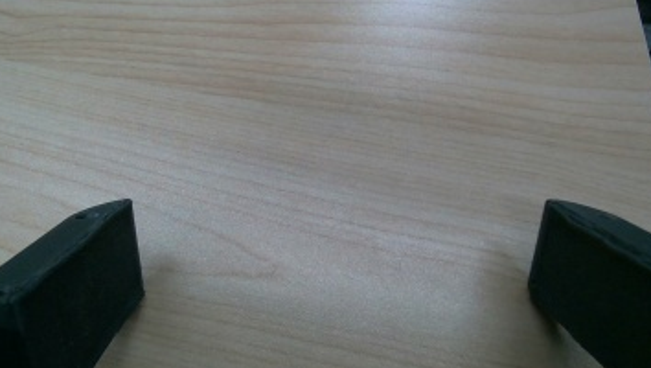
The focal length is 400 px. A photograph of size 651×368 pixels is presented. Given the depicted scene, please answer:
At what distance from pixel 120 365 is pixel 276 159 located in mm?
63

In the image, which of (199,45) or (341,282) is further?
(199,45)

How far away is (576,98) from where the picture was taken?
12.8cm

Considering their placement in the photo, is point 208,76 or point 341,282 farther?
point 208,76

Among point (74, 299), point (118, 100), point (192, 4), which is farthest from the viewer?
point (192, 4)

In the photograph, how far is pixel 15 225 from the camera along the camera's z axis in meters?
0.099

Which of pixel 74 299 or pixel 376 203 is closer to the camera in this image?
pixel 74 299

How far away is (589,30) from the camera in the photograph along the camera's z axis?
0.142m

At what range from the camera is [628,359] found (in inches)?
2.62

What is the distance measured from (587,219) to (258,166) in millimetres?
76

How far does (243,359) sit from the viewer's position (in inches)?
3.47

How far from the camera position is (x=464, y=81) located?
0.128 meters

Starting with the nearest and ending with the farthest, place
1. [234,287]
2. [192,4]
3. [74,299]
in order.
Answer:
[74,299] < [234,287] < [192,4]

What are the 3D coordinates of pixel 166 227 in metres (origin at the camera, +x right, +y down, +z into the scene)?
(-0.041, 0.011, 0.101)

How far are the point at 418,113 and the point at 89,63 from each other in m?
0.106

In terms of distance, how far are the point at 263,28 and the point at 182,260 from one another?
0.082m

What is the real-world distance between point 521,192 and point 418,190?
1.10 inches

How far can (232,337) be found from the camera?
9.0cm

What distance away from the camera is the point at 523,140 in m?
0.119

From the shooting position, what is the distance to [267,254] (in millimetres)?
100

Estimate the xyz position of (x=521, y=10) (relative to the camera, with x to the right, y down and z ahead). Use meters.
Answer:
(0.068, -0.061, 0.145)

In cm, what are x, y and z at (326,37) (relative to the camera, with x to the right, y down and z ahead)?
(0.0, -4.9, 13.4)
